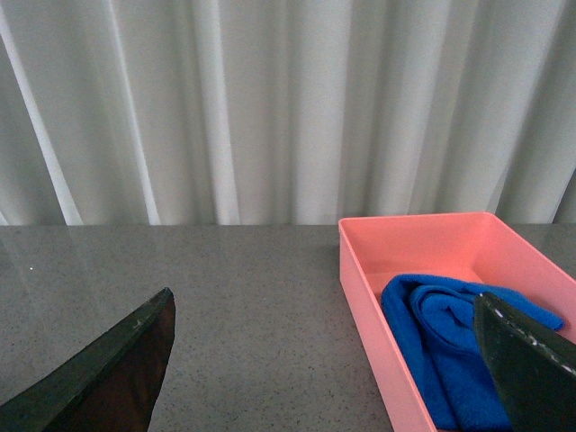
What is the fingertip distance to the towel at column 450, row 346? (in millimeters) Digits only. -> 350
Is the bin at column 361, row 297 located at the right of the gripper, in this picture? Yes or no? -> yes
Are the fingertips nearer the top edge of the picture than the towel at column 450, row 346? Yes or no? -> yes
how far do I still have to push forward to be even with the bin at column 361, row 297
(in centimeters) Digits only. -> 25.1
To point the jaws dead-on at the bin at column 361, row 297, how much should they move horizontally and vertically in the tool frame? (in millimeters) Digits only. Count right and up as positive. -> (79, -227)
